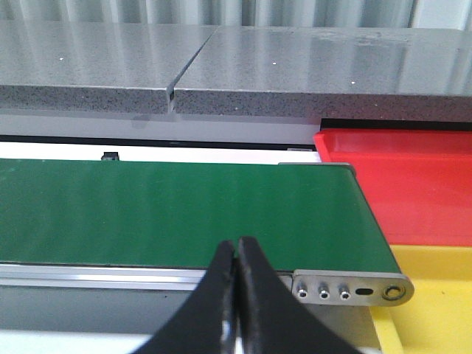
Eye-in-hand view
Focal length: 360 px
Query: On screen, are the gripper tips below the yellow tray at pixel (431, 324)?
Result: No.
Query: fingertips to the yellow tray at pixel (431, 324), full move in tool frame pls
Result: 153mm right, 147mm down and 132mm forward.
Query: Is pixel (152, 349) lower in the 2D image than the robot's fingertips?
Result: Yes.
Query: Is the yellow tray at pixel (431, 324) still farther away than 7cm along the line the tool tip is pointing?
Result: Yes.
